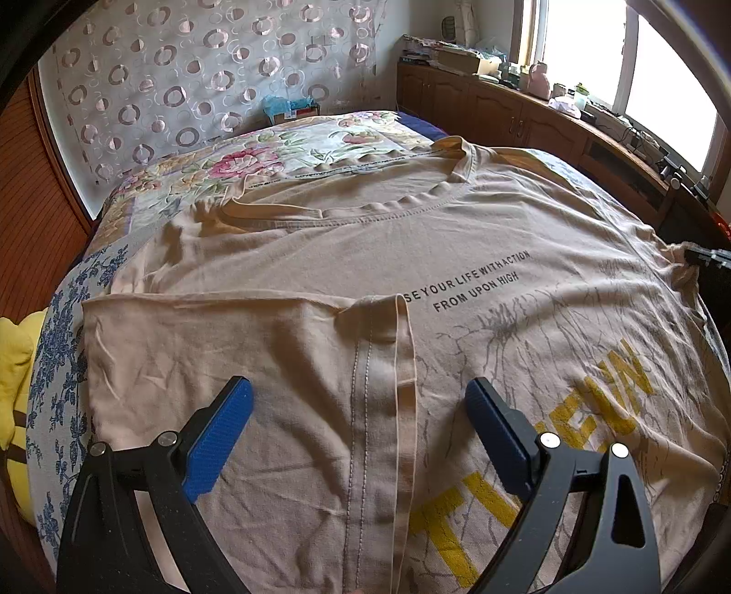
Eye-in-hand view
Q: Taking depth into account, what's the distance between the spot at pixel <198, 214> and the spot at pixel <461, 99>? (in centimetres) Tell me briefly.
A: About 170.6 centimetres, straight-line.
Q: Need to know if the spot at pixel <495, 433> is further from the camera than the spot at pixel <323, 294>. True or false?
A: False.
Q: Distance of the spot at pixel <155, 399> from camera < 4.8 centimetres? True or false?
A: False.
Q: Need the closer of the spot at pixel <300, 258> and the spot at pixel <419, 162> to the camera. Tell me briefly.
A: The spot at pixel <300, 258> is closest.
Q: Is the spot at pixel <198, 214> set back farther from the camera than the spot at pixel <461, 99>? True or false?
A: False.
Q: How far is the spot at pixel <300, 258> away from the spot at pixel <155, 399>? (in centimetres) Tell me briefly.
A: My estimate is 10.9 centimetres.
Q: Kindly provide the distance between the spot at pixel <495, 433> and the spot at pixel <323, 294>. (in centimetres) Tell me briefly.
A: About 9.9 centimetres, straight-line.
